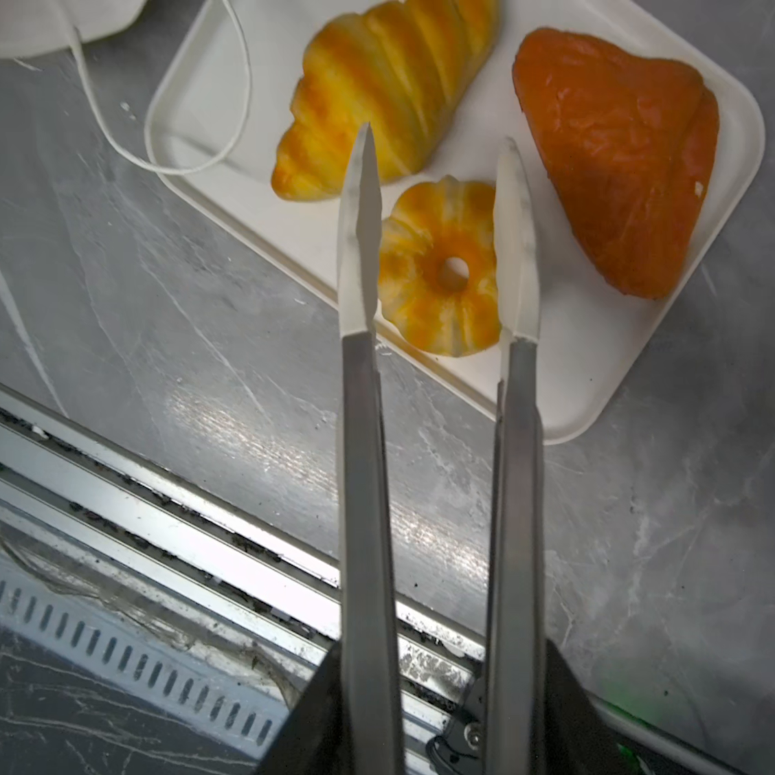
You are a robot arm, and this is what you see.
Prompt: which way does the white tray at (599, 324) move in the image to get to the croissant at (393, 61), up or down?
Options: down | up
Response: up

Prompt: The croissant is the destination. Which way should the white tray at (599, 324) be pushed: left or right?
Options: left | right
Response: left

